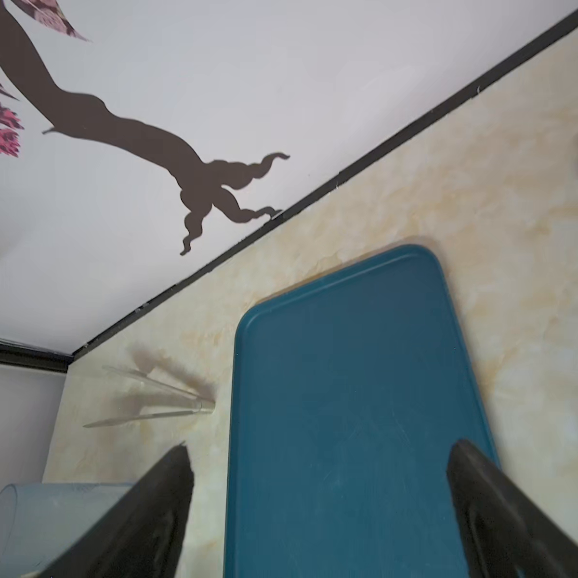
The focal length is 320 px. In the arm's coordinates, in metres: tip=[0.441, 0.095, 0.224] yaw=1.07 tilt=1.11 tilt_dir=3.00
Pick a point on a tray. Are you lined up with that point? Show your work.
Tray: at (351, 351)
Going straight down, the gripper lands at: (481, 478)
Error right in the image: about -0.102 m
Error up in the image: about 0.109 m
Image right, in the arm's axes = (cos(yaw), sin(yaw)) = (cos(1.07), sin(1.07)) = (0.480, 0.877)
Image up, in the arm's axes = (-sin(yaw), cos(yaw)) = (-0.877, 0.480)
Move = error right * image right + error up * image up = -0.102 * (0.480, 0.877) + 0.109 * (-0.877, 0.480) = (-0.145, -0.037) m
New position = tip + move = (0.441, 0.095) + (-0.145, -0.037) = (0.296, 0.058) m
Distance to move = sqrt((-0.145)^2 + (-0.037)^2) = 0.150 m
Lined up (within 0.02 m)? 0.150 >= 0.02, so no
